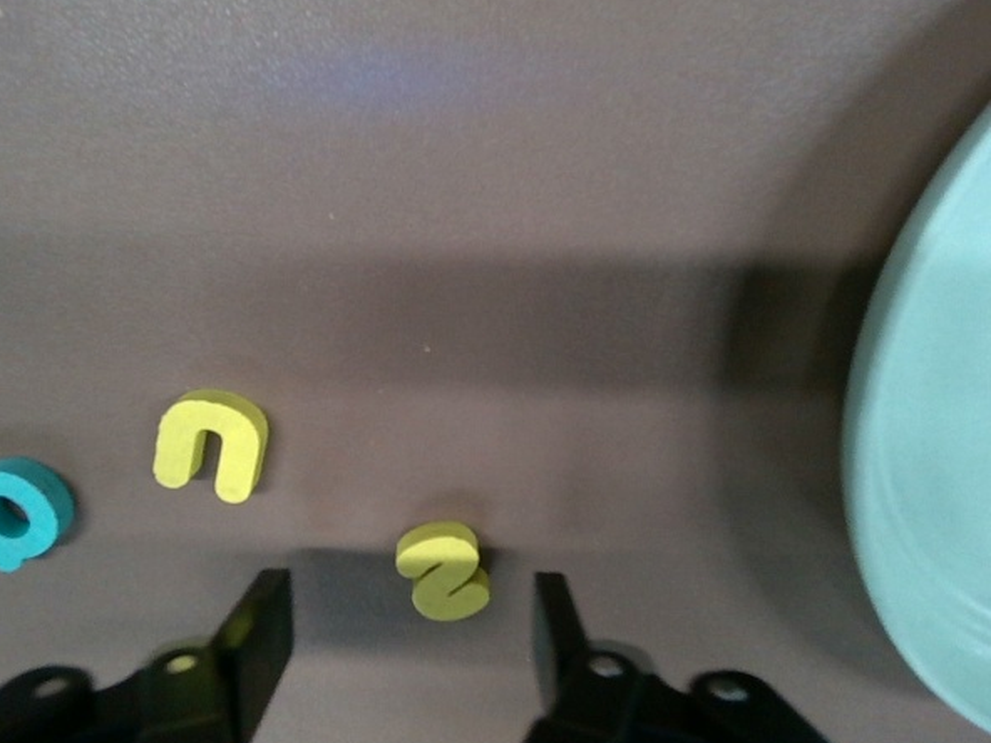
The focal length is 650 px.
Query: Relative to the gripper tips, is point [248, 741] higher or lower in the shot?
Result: Lower
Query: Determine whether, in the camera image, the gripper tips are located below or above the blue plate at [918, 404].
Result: Below
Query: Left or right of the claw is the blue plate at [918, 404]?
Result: Right
